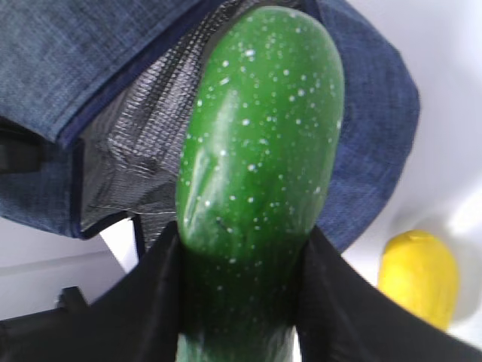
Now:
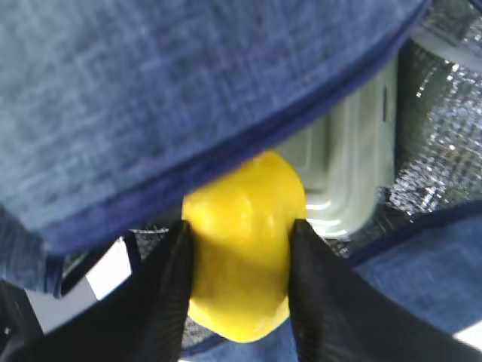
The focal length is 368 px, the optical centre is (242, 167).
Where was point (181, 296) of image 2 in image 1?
on the gripper
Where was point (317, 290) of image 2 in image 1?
on the gripper
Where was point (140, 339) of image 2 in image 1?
on the gripper
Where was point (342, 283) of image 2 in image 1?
on the gripper
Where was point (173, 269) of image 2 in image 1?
on the gripper
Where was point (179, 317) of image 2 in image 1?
on the gripper
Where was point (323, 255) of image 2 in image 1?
on the gripper
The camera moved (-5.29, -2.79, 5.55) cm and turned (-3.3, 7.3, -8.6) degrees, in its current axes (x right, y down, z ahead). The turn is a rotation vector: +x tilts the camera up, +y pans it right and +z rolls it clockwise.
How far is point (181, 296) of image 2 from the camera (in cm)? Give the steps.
Same point in image 1: it moves with the camera, so can't triangulate
Depth by eye ≈ 9.4 cm
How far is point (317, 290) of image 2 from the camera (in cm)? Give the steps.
Same point in image 1: it moves with the camera, so can't triangulate
Depth by eye ≈ 8.0 cm
